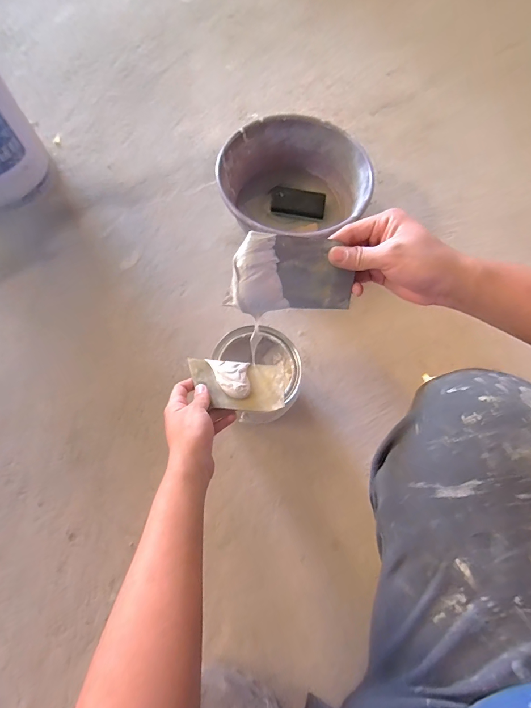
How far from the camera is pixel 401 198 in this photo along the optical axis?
3.040 feet

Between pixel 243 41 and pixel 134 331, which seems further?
pixel 243 41

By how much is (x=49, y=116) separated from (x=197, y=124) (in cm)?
41.4

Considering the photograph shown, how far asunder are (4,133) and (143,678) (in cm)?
97.1

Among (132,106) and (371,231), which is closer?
(371,231)

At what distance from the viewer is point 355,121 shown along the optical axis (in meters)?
1.04

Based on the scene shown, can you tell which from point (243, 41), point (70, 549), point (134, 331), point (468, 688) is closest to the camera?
point (468, 688)

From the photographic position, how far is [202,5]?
1.22 m

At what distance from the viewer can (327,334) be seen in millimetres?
802

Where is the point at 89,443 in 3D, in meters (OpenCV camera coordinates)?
(-0.348, 0.178, 0.686)

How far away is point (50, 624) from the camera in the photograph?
23.26 inches

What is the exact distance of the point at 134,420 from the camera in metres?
0.70

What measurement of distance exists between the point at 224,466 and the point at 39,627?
398mm

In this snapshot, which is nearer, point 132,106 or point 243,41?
point 132,106

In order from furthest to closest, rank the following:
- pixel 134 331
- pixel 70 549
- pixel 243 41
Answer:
pixel 243 41 → pixel 134 331 → pixel 70 549

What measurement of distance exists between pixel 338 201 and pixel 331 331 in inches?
13.86

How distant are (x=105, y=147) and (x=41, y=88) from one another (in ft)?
0.97

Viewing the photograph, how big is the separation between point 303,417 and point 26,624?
0.60m

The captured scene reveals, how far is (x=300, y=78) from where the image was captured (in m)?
1.09

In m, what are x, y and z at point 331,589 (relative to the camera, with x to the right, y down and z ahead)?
(0.117, 0.418, 0.616)

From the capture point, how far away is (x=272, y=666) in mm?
574

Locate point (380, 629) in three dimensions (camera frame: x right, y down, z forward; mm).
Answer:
(123, 296, 372)

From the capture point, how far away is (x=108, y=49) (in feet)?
3.63
